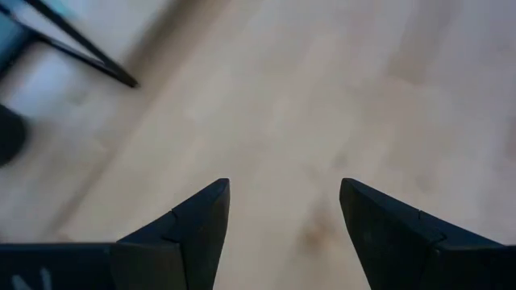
Measure the sideways offset of the black pot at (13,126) from the jaws. In centimeters, please. Reply in plain English.
Answer: About 32.7 cm to the left, I think.
Does the TCP fall short of the black pot after 30 cm along its heading? (yes/no)
Answer: no
